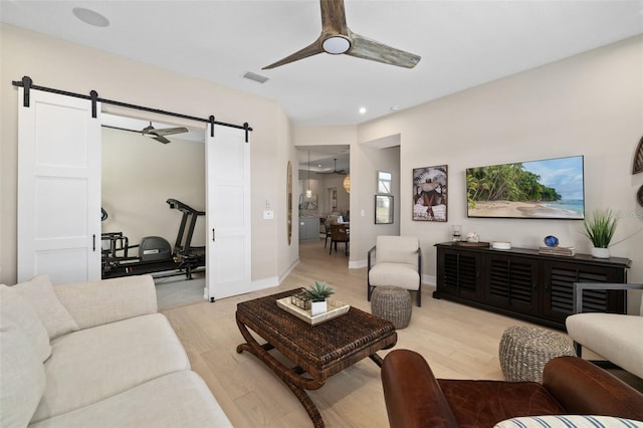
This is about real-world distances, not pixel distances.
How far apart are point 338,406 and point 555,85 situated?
4.10 meters

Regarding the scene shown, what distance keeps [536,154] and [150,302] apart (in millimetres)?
4473

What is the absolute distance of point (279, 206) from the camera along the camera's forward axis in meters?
4.56

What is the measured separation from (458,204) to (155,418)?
13.7 feet

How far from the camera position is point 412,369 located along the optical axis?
108 centimetres

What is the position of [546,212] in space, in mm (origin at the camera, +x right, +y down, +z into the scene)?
(2692, -18, 3156)

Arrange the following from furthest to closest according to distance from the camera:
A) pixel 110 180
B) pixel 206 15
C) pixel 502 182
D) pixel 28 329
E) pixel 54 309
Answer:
pixel 110 180 > pixel 502 182 > pixel 206 15 > pixel 54 309 > pixel 28 329

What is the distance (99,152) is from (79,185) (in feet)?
1.35

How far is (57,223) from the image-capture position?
8.75 ft

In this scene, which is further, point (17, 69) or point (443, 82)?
point (443, 82)

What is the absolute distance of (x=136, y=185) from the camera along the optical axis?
5.51 m

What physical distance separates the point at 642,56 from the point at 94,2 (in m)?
5.11

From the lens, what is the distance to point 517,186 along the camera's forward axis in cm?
339

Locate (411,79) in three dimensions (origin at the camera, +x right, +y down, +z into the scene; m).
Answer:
(1.23, -1.84, 3.60)

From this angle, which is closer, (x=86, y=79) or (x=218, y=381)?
(x=218, y=381)

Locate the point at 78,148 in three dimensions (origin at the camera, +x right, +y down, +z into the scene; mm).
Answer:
(-2558, -694, 2775)

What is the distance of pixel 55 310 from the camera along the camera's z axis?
5.63ft

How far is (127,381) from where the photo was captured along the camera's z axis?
129 cm

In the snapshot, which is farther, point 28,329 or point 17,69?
point 17,69

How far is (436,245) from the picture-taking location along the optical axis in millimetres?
3770

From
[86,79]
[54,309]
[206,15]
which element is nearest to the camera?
[54,309]

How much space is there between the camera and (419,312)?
3.25 m

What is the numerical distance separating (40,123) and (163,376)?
2.89 meters
